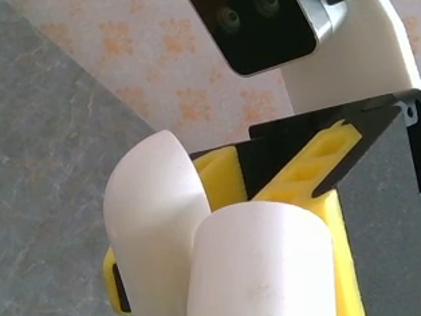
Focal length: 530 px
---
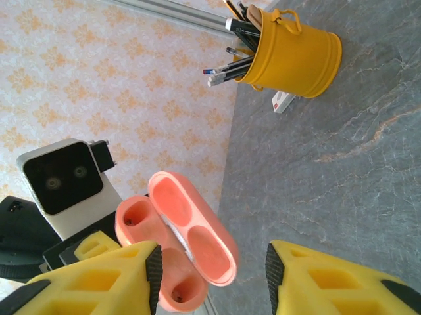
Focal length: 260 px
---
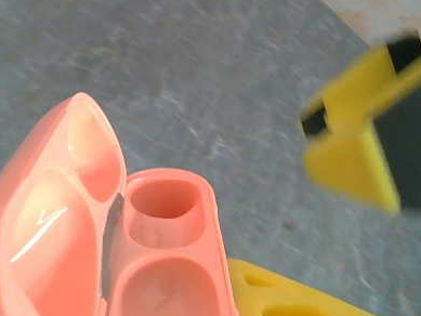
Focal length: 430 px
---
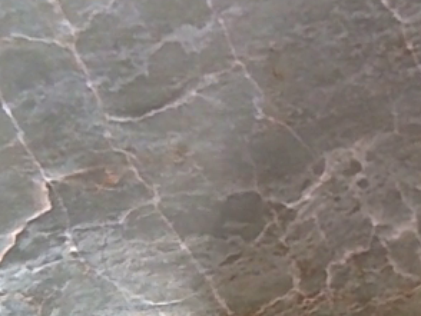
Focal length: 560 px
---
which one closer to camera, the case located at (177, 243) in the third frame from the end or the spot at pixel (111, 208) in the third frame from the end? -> The case located at (177, 243) in the third frame from the end.
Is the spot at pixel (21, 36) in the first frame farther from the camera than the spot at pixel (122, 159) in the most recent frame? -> Yes.
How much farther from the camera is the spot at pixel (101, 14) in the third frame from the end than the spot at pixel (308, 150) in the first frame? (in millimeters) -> 517 millimetres.
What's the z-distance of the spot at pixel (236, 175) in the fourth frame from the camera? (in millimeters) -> 86 millimetres.
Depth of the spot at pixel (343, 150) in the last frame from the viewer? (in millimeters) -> 81 millimetres.
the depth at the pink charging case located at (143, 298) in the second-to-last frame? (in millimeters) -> 70 millimetres.
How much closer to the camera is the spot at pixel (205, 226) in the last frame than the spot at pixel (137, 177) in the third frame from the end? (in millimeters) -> 619 millimetres.
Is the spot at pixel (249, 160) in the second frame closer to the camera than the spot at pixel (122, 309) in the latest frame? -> No.
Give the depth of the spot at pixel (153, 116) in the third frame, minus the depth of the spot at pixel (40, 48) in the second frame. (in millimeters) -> -220 millimetres.
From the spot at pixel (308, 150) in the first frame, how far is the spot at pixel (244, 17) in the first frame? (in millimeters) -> 59 millimetres.
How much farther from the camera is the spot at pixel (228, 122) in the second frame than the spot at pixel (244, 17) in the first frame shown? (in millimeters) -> 598 millimetres.
